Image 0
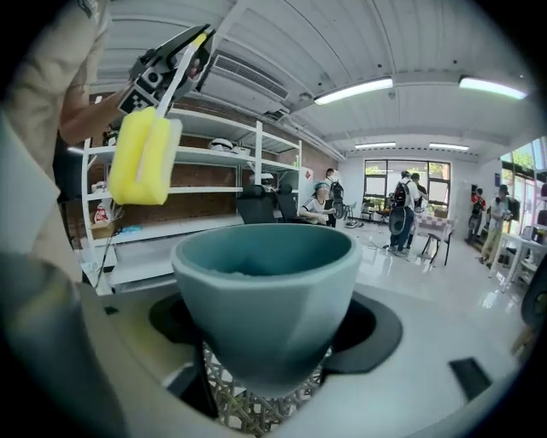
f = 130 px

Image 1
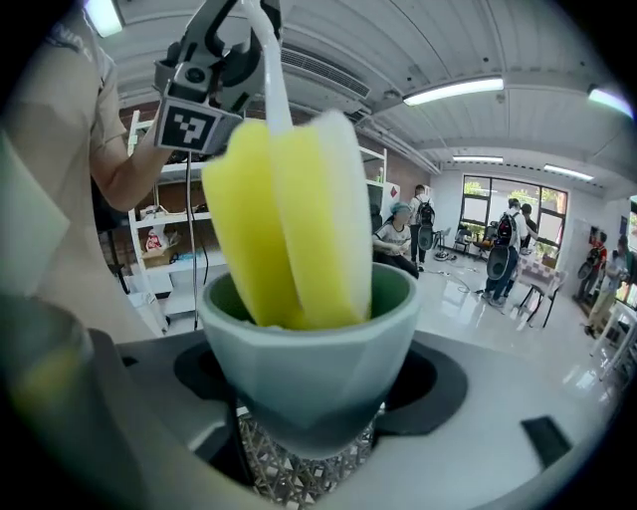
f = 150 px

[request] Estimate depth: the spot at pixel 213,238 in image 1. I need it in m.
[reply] 1.66
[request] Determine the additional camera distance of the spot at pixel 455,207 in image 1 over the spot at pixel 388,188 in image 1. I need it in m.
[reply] 1.53
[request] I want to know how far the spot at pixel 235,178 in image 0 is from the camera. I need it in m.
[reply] 2.17
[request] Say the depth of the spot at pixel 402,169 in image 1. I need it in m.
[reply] 3.30
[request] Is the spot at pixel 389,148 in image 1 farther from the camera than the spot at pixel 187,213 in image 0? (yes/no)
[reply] yes
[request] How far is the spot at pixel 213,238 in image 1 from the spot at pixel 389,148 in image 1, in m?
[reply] 3.90
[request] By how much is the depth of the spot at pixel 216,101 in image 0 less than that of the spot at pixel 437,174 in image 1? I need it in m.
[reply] 2.39
